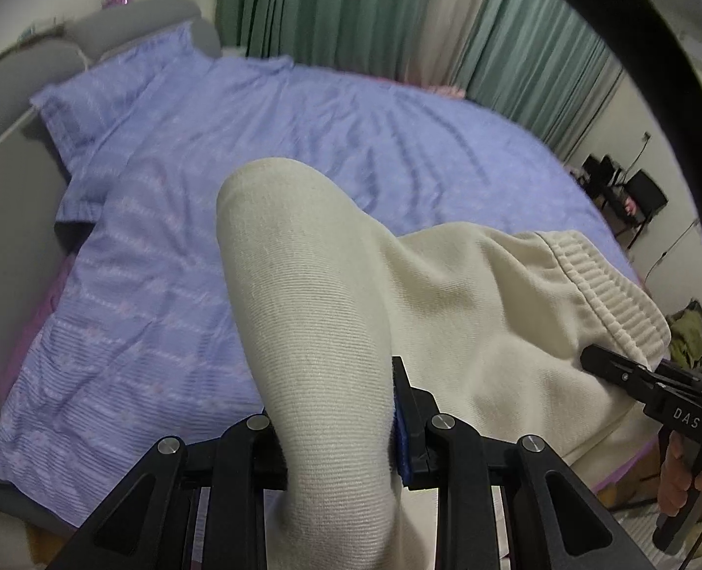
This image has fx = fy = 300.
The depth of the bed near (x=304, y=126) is 737 millimetres.
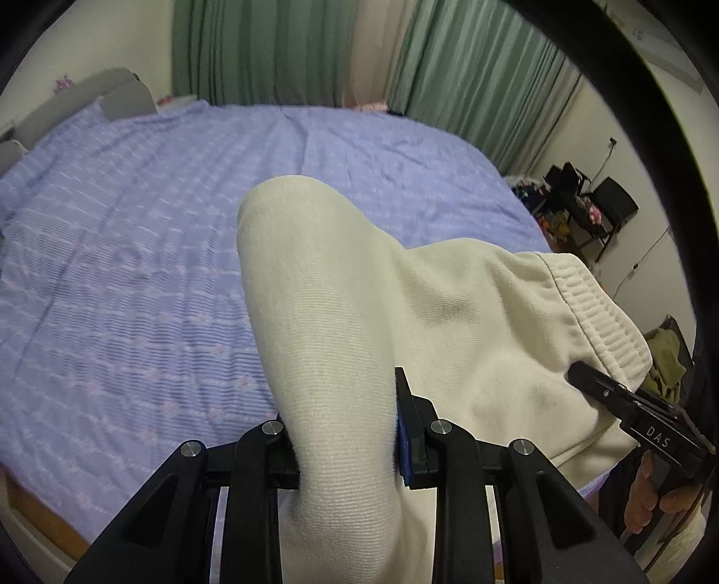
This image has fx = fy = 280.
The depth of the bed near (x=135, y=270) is 426 millimetres.
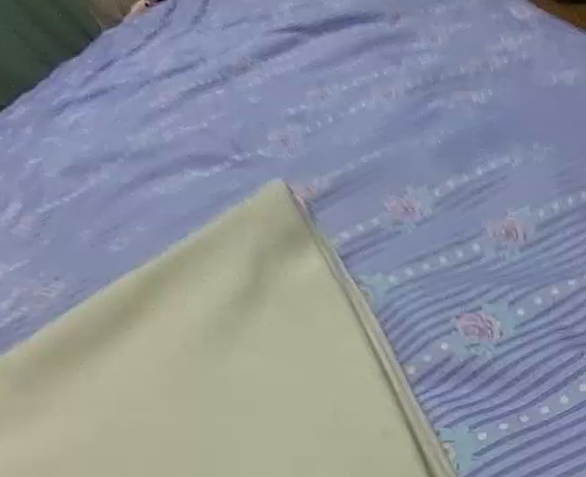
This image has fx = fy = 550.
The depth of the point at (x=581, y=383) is 200 millimetres.
